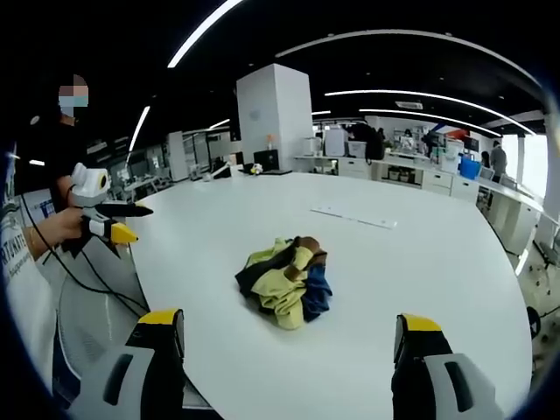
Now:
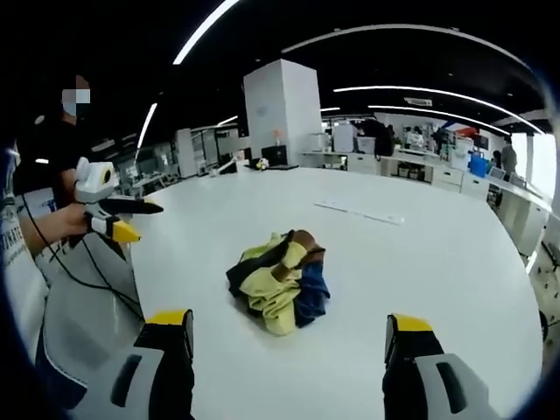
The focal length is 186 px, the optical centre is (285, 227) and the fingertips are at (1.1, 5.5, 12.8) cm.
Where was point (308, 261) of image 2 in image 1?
[312, 263]
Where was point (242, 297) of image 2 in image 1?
[254, 297]
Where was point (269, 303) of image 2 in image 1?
[281, 301]
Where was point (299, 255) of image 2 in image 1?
[307, 258]
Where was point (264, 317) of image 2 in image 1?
[276, 314]
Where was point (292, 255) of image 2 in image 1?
[301, 258]
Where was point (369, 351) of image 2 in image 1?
[376, 345]
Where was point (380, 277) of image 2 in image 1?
[377, 277]
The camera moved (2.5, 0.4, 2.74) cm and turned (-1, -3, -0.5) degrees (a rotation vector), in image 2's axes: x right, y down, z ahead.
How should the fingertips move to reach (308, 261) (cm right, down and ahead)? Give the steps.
Match in image 1: (312, 263)
Lens distortion: small
With the camera's turn undone = (312, 263) rotated by (1, 3, 0.5) degrees = (322, 260)
Parallax in x = 322 - 308 = 14 px
Pixels from centre = 322 - 285 = 37 px
Depth = (focal length * move right - pixels from centre * move ahead) / parallax = (186 * 2.5 - 37 * 2.74) / 14 = (465 - 101.38) / 14 = 363.62 / 14 = 26.0 cm
Right of the camera = (x - centre x) * depth / focal length = (308 - 285) * 26.0 / 186 = 3.2 cm
Down from the camera = (y - centre y) * depth / focal length = (261 - 227) * 26.0 / 186 = 4.8 cm
Offset = (right, down, depth) - fingertips = (3.2, 4.8, 26.0) - (1.1, 5.5, 12.8) = (2.1, -0.7, 13.2) cm
Between the fingers? no
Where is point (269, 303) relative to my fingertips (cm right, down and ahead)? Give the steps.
Match in image 1: (281, 301)
Lens distortion: small
With the camera's turn undone = (281, 301) rotated by (1, 3, 0.5) degrees = (290, 297)
Parallax in x = 290 - 269 = 21 px
Pixels from centre = 290 - 285 = 5 px
Depth = (focal length * move right - pixels from centre * move ahead) / parallax = (186 * 2.5 - 5 * 2.74) / 21 = (465 - 13.7) / 21 = 451.3 / 21 = 21.5 cm
Right of the camera ~ -2.0 cm
Down from the camera ~ 9.4 cm
Offset = (right, down, depth) - fingertips = (-2.0, 9.4, 21.5) - (1.1, 5.5, 12.8) = (-3.1, 3.9, 8.7) cm
Between the fingers? no
